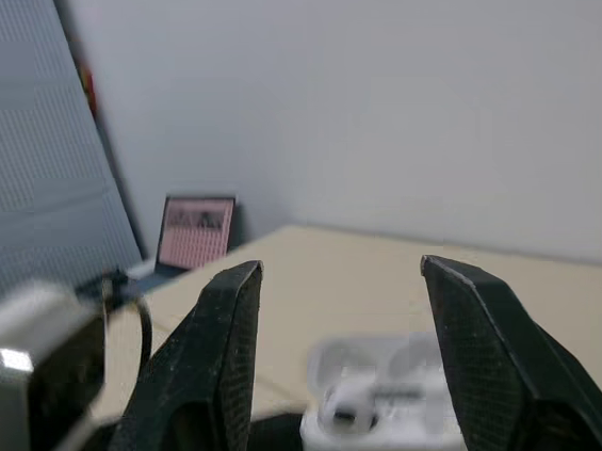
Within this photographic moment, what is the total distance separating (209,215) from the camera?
0.99m

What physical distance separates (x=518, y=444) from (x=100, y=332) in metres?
0.13

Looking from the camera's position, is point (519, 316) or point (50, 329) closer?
point (519, 316)

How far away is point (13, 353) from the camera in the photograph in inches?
4.54

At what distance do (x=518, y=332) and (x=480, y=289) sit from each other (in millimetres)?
11

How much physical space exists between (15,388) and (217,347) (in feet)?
0.28

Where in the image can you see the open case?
(393, 413)

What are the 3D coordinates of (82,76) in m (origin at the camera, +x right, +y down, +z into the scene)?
(-0.597, -0.408, 1.146)

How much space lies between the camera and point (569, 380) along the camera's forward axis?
0.06m

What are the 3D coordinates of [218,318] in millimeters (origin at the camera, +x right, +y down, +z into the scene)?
(-14, 16, 71)

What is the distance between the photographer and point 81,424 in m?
0.14

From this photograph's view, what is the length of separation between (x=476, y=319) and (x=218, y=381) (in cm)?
4.5

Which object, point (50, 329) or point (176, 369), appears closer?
point (176, 369)

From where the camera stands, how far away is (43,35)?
104.0 cm

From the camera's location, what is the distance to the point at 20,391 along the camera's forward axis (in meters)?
0.11

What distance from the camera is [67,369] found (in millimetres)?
130

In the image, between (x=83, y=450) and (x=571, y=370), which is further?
(x=83, y=450)

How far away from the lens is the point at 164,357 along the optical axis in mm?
66
